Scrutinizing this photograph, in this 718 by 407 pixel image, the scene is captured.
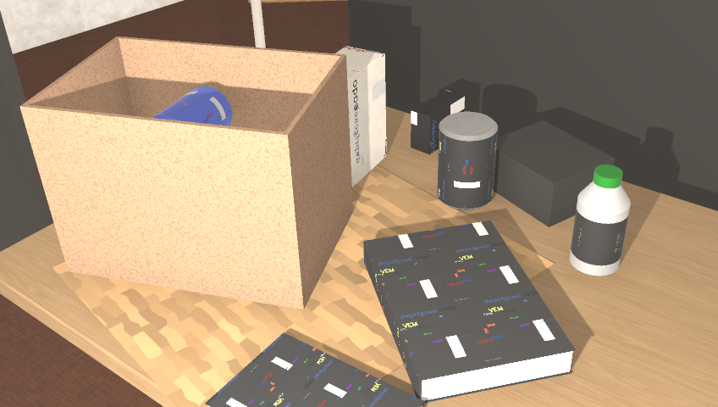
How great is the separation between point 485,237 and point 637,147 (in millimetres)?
386

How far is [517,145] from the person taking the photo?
105.7 centimetres

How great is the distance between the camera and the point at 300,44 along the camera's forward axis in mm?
3624

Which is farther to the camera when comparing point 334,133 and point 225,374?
point 334,133

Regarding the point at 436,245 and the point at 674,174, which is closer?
the point at 436,245

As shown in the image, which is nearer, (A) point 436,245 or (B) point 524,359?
(B) point 524,359

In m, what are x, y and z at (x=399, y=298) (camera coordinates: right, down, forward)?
(0.043, 0.101, 0.854)

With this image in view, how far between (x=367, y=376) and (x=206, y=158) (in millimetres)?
271

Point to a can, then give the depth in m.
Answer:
(466, 160), 1.000 m

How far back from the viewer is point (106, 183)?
86.9 centimetres

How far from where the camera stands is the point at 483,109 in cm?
133.7

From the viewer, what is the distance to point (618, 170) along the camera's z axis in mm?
884

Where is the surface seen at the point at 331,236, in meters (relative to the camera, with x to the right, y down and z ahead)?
(-0.033, 0.040, 0.965)

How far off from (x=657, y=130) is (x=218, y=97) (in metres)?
0.633

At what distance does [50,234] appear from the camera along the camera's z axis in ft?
3.393

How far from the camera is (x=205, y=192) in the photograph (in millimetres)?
838

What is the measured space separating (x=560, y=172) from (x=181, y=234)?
1.528 ft

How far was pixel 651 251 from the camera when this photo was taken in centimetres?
96.3

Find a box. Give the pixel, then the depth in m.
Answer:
(545,170), 1.001 m
